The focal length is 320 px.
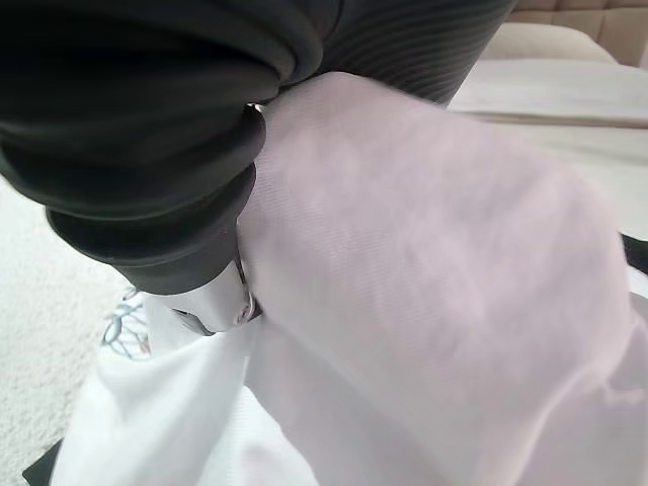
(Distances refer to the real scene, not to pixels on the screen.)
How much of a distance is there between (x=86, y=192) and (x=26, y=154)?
0.035 ft

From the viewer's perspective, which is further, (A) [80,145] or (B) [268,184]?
(B) [268,184]

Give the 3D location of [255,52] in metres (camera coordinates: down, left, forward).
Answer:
(-0.036, 0.009, 0.056)

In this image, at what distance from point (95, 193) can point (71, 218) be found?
16 millimetres

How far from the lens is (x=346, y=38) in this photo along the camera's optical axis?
9.1cm

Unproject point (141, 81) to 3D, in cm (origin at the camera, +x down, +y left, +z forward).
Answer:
(-2.8, 2.6, 5.0)

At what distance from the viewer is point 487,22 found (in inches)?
3.66

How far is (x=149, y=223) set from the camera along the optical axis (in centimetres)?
7.0

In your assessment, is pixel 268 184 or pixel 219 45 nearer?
pixel 219 45

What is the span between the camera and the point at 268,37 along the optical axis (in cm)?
5.4

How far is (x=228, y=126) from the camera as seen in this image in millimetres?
66

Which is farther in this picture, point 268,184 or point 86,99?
point 268,184

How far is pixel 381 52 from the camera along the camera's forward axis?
3.69 inches

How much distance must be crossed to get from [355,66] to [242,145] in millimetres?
48

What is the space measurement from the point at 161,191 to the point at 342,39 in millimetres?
69

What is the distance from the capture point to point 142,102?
0.168ft

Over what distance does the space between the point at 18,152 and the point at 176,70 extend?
3.0 cm

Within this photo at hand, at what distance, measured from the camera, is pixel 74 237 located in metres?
0.068

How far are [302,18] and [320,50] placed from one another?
0.040 feet

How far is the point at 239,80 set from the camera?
0.190 feet

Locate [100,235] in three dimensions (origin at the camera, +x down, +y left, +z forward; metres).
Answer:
(-0.005, 0.044, 0.068)
